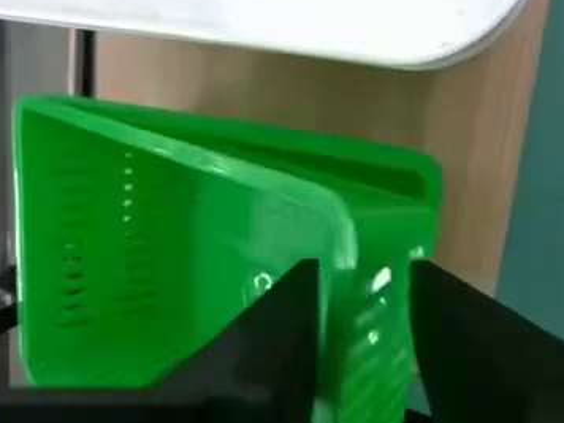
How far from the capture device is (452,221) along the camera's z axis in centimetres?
22.0

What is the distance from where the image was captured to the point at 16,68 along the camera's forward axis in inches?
56.15

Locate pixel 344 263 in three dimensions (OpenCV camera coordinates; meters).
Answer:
(0.012, 0.010, 0.099)

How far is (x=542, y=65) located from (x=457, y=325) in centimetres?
19.7

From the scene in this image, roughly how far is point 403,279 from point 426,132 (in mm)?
118

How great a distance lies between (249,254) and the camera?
24.1cm

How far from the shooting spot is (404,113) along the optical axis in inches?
8.81

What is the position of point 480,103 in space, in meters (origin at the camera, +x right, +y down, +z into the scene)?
(0.083, -0.045, 0.205)

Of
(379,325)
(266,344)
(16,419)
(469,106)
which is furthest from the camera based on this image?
(469,106)

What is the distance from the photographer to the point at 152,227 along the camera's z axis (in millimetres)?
252

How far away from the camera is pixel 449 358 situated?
0.265 ft

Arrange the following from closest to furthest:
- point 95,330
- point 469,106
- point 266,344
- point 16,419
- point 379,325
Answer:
point 16,419 → point 266,344 → point 379,325 → point 469,106 → point 95,330

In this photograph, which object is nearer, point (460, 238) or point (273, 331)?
point (273, 331)

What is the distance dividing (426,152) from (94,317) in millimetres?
170

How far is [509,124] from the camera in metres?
0.202

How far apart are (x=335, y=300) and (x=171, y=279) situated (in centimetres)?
17.7

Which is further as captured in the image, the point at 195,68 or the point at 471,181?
the point at 195,68

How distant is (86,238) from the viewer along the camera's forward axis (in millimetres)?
235

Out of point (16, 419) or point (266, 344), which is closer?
point (16, 419)

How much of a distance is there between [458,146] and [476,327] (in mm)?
154

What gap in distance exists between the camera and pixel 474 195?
0.214 m

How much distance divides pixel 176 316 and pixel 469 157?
0.164m

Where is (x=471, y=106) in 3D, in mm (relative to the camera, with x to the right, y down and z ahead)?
(79, -44, 207)
